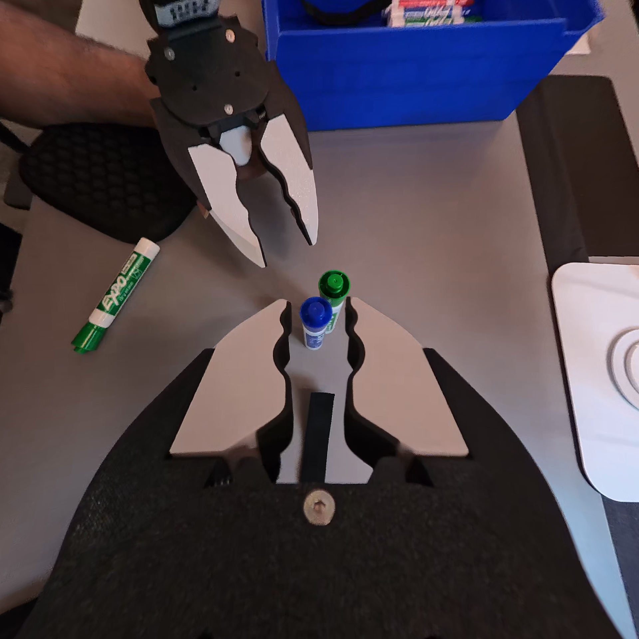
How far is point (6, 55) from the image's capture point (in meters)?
0.24

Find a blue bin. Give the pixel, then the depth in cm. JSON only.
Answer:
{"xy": [432, 69], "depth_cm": 25.6}

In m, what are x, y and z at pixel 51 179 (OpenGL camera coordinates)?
(-0.276, 0.144, -0.275)

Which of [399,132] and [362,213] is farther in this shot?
[399,132]

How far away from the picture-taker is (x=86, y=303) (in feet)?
0.88

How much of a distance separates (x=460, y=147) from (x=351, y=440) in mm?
378

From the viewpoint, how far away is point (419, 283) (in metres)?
0.28

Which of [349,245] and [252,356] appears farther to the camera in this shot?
[349,245]

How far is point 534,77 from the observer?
0.905 feet

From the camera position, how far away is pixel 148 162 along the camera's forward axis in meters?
0.28

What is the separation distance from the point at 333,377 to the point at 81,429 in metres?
0.23

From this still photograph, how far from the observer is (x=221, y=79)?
178mm

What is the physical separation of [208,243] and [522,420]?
357 mm

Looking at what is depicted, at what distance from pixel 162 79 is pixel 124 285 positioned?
0.17 metres

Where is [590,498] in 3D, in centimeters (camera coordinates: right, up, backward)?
(24.2, -16.0, -23.9)

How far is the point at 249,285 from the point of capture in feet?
0.91

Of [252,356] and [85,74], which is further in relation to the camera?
[85,74]

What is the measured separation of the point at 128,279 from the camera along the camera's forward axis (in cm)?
25.7
